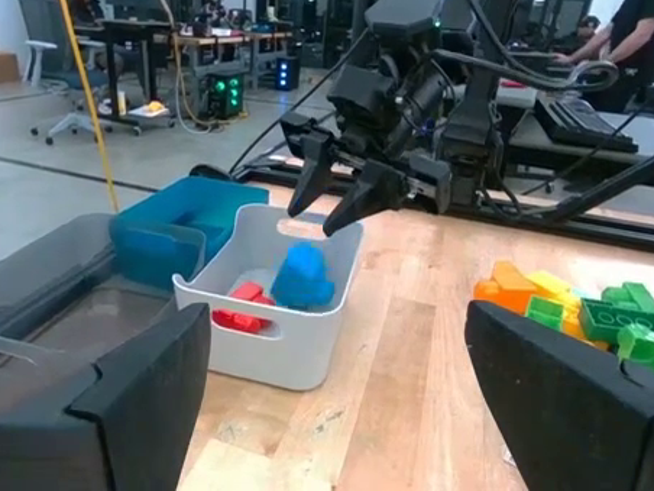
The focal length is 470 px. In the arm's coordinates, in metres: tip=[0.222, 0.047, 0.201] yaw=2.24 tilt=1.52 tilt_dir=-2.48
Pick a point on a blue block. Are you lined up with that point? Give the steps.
Blue block: at (301, 277)
Going straight down, the gripper lands: below the picture
Error right in the picture ≈ 0.009 m
Error up in the picture ≈ 0.294 m
Picture right, in the arm's axes = (cos(yaw), sin(yaw)) = (cos(2.24), sin(2.24)) = (-0.620, 0.784)
Picture up, in the arm's axes = (-sin(yaw), cos(yaw)) = (-0.784, -0.620)
Move = error right × picture right + error up × picture up = 0.009 × (-0.620, 0.784) + 0.294 × (-0.784, -0.620) = (-0.236, -0.175) m
Goal = tip + move = (0.222, 0.047) + (-0.236, -0.175) = (-0.014, -0.128) m
Distance to move = √((-0.236)² + (-0.175)²) = 0.294 m
Lined up (within 0.02 m)? 0.294 ≥ 0.02, so no
